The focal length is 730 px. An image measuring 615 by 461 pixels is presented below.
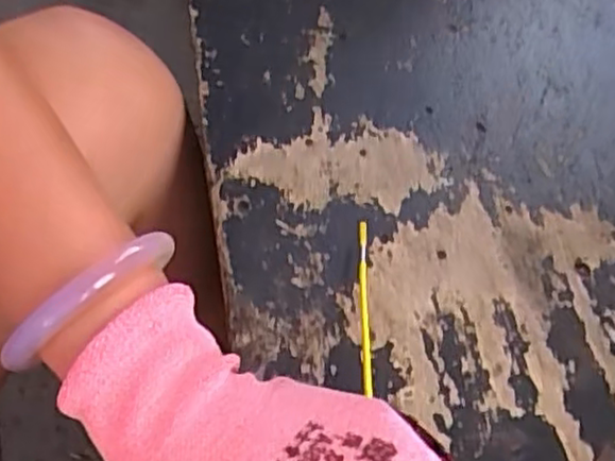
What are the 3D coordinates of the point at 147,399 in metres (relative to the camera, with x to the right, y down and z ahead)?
(-0.048, 0.051, 0.224)

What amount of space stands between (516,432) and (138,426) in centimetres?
16.4

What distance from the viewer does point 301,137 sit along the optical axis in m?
0.377

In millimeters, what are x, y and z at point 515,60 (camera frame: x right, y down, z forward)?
(117, -96, 410)

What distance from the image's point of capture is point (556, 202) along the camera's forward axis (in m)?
0.367

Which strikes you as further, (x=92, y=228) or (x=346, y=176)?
(x=346, y=176)

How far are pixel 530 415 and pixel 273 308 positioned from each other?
0.117 meters

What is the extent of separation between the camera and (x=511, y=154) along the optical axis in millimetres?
378

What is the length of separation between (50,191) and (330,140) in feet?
0.534

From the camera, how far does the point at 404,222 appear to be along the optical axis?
0.356m

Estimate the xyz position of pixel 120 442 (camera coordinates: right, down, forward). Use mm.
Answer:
(-56, 63, 224)

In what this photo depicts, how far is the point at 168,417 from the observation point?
0.730ft

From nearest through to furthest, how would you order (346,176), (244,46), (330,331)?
(330,331) → (346,176) → (244,46)

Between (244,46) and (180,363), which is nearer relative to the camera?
(180,363)

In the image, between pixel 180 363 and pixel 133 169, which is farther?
pixel 133 169

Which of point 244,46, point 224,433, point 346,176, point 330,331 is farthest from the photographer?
point 244,46

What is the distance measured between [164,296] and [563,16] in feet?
1.024

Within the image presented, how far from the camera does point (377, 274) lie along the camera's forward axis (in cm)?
34.1

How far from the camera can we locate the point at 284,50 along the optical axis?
1.343ft

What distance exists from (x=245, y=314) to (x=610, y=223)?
183mm

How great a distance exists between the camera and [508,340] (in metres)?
0.330

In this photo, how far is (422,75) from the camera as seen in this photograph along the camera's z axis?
405 millimetres

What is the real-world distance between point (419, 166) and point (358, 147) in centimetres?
3.2
